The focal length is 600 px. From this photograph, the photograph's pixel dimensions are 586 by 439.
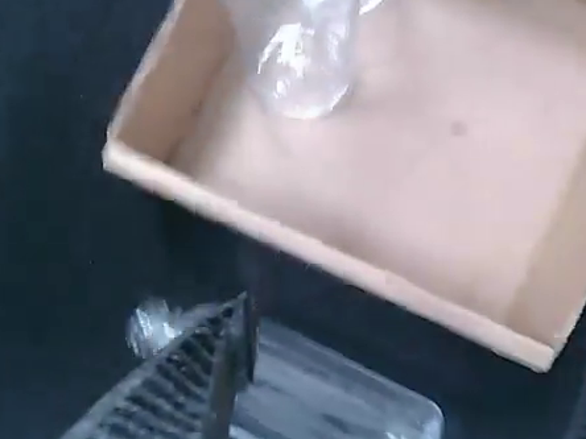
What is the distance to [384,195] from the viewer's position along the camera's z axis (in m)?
0.23

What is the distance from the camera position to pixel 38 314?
9.25 inches

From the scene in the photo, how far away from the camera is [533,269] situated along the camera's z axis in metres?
0.22

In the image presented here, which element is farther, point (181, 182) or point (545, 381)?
point (545, 381)

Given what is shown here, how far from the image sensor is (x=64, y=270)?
9.30 inches

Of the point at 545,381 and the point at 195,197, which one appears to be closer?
the point at 195,197

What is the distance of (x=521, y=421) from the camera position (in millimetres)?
219

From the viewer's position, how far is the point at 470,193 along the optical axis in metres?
0.23

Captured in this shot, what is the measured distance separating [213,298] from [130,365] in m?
0.04

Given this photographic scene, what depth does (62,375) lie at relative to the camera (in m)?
0.23

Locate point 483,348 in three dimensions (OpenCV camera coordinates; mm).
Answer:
(72, 49, 222)

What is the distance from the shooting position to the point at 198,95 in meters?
0.23

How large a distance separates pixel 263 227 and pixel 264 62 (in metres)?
0.08

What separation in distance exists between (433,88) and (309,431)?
0.459 ft

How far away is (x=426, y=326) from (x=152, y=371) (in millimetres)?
140

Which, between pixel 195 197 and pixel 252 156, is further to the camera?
pixel 252 156

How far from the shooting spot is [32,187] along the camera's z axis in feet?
0.79

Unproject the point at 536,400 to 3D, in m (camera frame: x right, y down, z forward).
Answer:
(0.091, 0.068, 0.219)

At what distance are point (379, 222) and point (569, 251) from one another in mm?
68

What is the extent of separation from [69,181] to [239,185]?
0.220 feet

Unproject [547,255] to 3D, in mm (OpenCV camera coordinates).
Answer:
(94, 13, 218)
